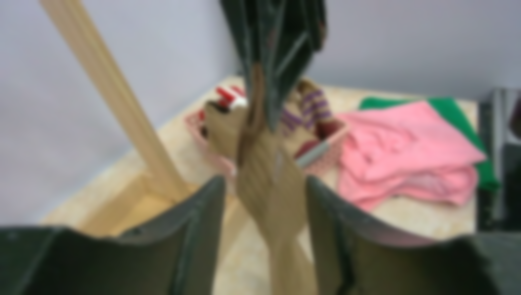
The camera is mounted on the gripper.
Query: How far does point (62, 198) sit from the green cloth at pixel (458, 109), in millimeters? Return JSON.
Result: {"answer_mm": 838}
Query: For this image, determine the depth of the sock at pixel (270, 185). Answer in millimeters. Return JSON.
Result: {"answer_mm": 168}
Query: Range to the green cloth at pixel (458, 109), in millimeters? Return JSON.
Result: {"answer_mm": 524}
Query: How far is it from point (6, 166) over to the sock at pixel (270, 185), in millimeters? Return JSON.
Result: {"answer_mm": 572}
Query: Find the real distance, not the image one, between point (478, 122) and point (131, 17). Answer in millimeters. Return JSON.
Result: {"answer_mm": 800}
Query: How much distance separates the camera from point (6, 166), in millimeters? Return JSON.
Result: {"answer_mm": 481}
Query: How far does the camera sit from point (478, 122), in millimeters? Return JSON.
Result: {"answer_mm": 543}
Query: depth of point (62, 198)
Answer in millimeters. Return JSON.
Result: {"answer_mm": 560}
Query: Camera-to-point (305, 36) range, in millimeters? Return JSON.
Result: {"answer_mm": 194}
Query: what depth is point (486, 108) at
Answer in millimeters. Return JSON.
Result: {"answer_mm": 583}
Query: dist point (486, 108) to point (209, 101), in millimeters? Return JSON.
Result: {"answer_mm": 602}
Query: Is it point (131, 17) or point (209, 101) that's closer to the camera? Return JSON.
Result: {"answer": "point (209, 101)"}
